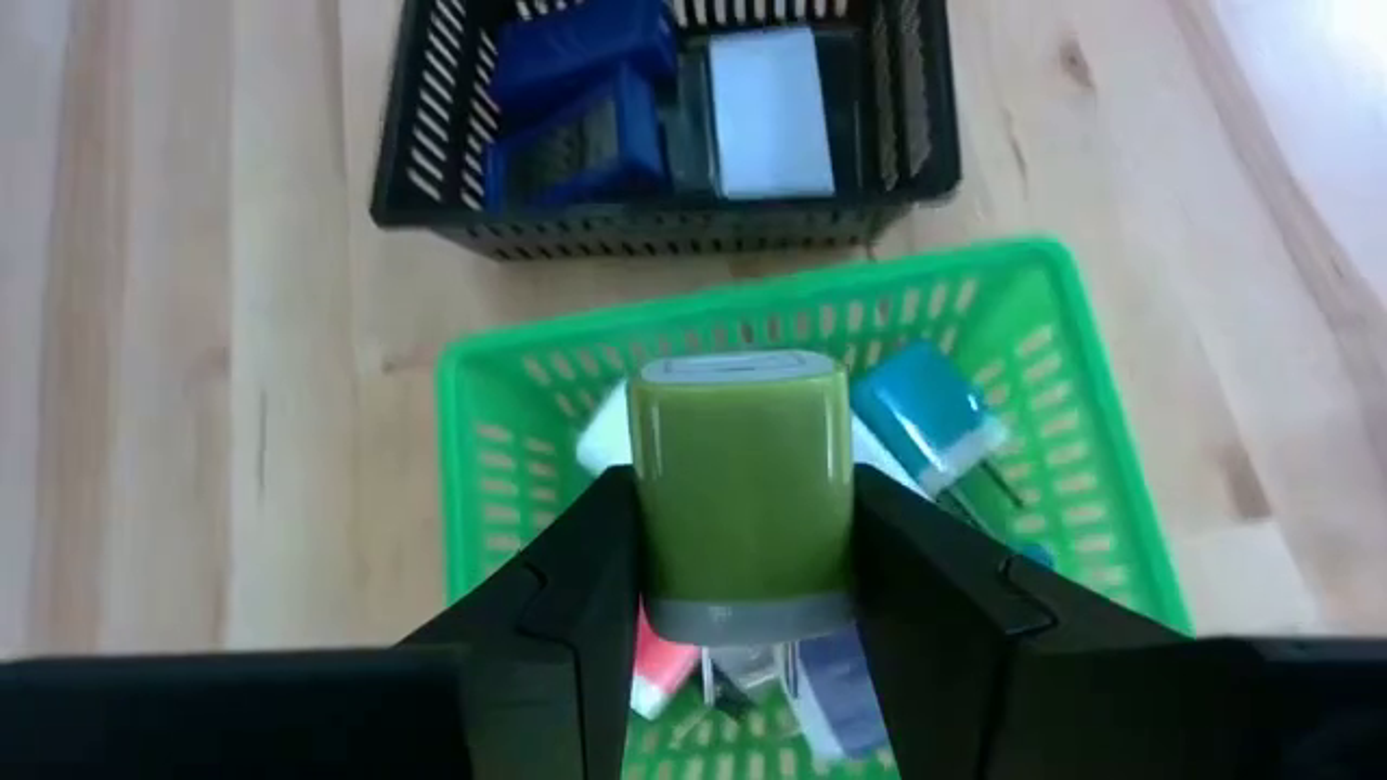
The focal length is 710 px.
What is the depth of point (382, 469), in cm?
23.0
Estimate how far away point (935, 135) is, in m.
0.178
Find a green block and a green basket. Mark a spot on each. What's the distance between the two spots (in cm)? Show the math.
Green block: pixel (737, 497), depth ≈ 8.7 cm
Green basket: pixel (1117, 510), depth ≈ 14.7 cm
Difference in the image plane ≈ 8.5 cm
Depth difference = 14.7 - 8.7 = 6.0 cm
Total distance = √(difference in the image plane² + depth difference²) = √(8.5² + 6.0²) = 10.4 cm
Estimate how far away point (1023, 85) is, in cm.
23.6
